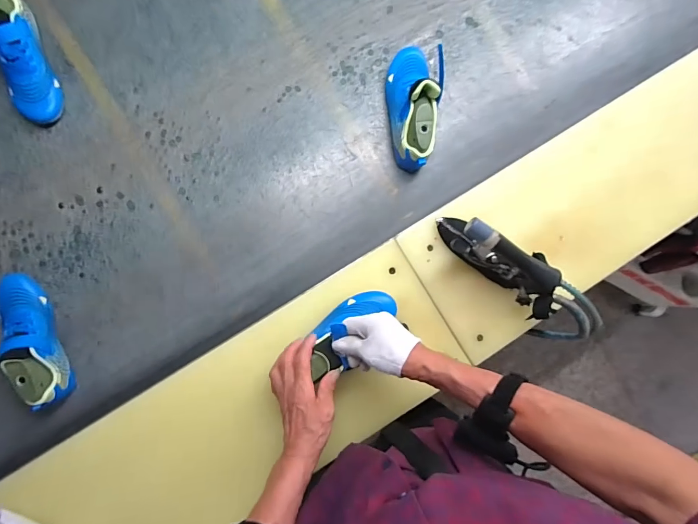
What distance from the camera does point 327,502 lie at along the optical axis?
18.71 inches

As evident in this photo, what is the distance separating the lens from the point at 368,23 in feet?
2.438

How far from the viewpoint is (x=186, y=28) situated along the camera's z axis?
711mm

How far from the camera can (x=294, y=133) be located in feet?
2.319

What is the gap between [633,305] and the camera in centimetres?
146.2

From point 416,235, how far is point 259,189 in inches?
11.79

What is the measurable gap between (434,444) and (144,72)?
79.0cm

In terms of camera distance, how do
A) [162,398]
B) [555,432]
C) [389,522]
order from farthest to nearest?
1. [162,398]
2. [555,432]
3. [389,522]

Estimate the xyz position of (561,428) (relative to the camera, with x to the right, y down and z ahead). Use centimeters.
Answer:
(21.0, 16.6, 37.3)

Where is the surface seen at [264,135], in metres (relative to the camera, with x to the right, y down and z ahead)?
(-0.157, -0.233, 0.700)

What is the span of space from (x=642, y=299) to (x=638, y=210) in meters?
0.929

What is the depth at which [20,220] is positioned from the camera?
651 mm

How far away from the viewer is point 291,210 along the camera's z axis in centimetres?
69.6

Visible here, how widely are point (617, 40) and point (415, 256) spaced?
0.636 m

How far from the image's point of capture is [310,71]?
0.724 metres

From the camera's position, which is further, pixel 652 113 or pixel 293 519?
pixel 652 113

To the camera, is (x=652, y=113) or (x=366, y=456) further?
(x=652, y=113)

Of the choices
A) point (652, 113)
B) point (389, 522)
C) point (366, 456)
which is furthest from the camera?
point (652, 113)

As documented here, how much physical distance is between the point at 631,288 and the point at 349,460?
1418 mm

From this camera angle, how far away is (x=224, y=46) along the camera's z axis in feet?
2.342

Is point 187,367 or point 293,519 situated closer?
point 293,519

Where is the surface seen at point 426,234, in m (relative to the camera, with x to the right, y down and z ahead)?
(0.134, -0.048, 0.660)

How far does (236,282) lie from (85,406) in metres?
0.328
